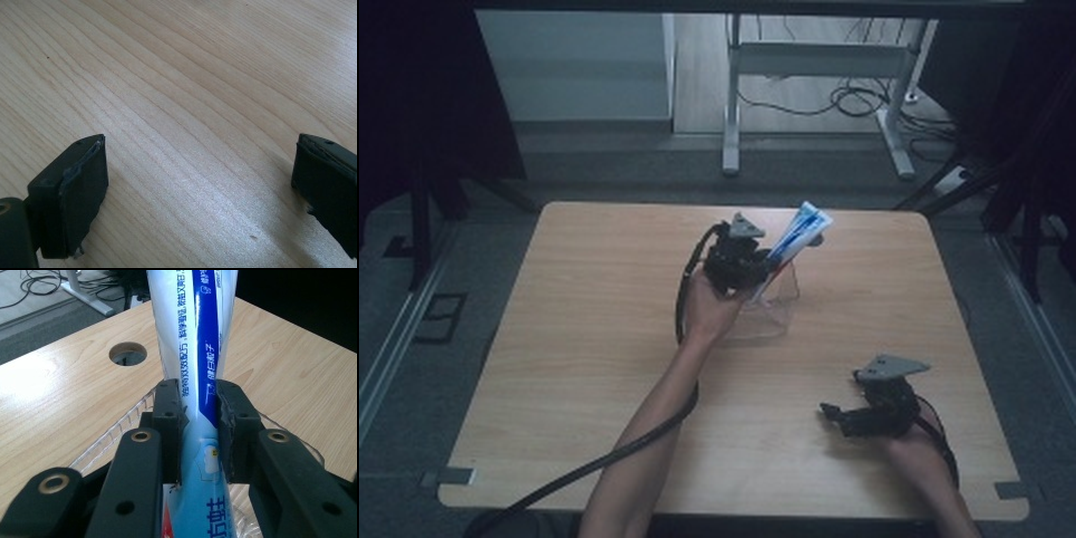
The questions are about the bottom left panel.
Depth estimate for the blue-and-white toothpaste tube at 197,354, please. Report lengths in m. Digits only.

0.099

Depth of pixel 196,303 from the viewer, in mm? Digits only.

98

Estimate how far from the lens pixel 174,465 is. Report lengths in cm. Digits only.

8.4

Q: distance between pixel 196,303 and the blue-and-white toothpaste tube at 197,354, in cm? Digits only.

2.0

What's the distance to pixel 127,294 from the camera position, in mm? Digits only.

1537

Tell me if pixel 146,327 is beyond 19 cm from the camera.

Yes

